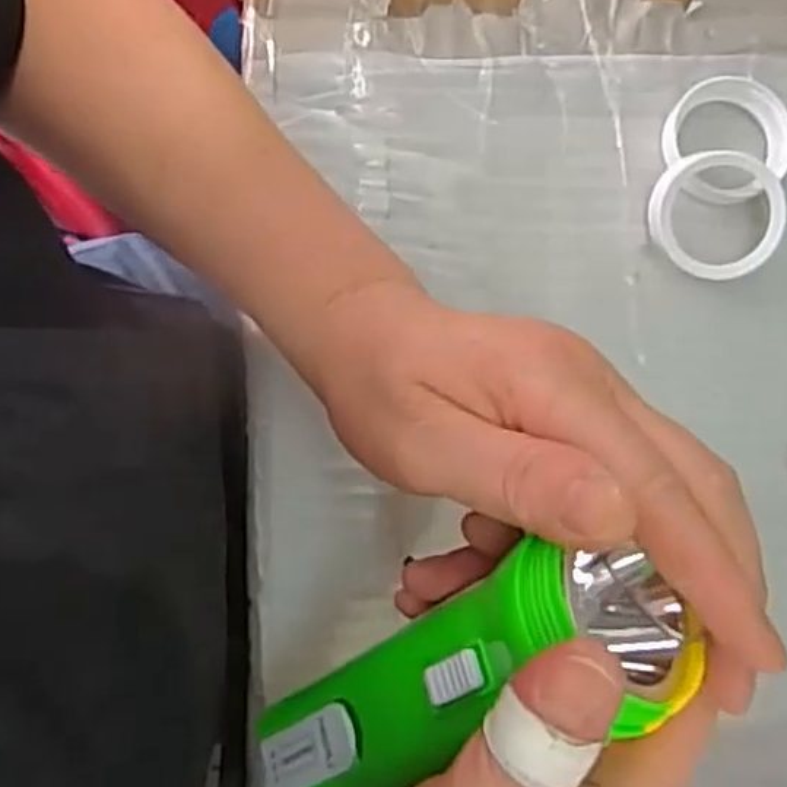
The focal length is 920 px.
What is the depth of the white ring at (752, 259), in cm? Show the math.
Edges: (645, 216), (786, 216)
True size ≈ 5.8 cm
Size in the image = 786 − 645 = 141 px
Distance = focal length × true size / size in the image = 920 × 5.8 / 141 = 37.8 cm
